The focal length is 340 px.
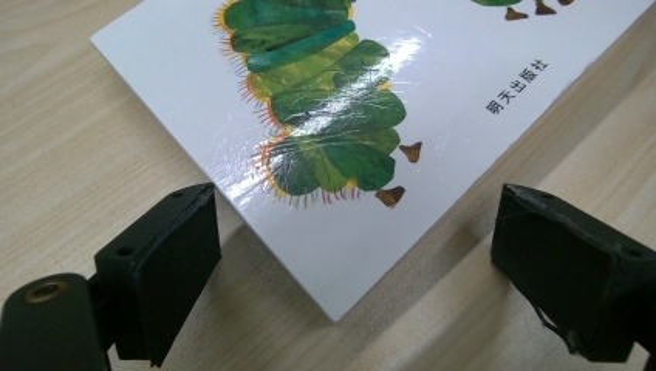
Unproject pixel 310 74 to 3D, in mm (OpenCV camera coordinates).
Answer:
(-5, -32, 97)

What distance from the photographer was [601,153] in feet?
0.375

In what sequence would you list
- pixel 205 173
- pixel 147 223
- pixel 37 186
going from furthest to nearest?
pixel 37 186
pixel 205 173
pixel 147 223

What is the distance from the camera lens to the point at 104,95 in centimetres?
12.7

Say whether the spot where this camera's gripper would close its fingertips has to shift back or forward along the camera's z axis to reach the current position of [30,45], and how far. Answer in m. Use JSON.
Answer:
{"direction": "forward", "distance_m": 0.027}

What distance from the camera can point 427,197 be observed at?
0.084 m

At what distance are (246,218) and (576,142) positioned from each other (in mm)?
115

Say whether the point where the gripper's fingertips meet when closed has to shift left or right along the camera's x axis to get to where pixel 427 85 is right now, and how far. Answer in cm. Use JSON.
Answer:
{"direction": "right", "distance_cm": 1.8}

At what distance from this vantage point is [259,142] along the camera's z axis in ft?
0.295

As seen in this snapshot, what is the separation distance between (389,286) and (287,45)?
77 mm

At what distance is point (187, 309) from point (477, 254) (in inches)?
3.09

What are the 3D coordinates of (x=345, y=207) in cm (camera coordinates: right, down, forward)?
(0.5, 0.6, 8.3)

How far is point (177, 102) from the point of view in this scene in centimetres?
9.6

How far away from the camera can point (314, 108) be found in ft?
0.306

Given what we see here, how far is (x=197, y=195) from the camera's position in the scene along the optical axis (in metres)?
0.078

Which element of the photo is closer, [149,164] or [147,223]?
[147,223]

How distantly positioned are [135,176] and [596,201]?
150mm

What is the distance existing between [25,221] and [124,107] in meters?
0.049

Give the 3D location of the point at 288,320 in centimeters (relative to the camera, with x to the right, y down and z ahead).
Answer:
(-1.0, 3.7, 9.0)

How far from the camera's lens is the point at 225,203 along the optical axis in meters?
0.101

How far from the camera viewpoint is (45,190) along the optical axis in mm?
109

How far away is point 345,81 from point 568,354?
94mm

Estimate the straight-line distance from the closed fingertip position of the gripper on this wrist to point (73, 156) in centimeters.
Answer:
10.0

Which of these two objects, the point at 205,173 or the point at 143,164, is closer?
the point at 205,173

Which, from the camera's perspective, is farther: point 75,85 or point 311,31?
point 75,85

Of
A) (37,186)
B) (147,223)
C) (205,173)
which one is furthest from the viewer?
(37,186)

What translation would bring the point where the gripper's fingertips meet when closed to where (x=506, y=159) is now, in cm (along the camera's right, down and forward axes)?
(5.0, -1.5, 0.1)
